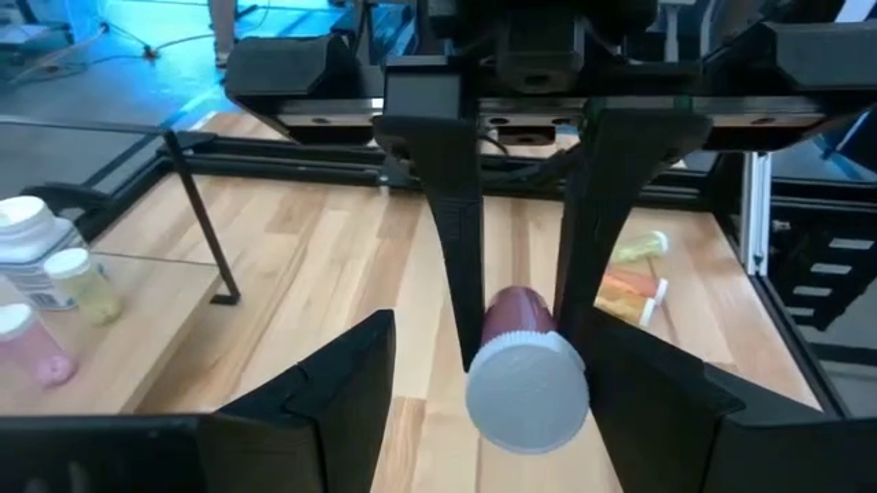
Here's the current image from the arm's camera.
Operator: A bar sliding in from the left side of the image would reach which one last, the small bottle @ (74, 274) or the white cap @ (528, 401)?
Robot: The white cap.
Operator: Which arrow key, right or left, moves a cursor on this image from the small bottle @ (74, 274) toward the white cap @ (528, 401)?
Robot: Right.
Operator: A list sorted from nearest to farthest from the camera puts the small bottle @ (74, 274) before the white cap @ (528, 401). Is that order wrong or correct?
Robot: Wrong.
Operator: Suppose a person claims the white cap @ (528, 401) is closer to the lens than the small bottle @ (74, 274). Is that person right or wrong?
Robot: Right.
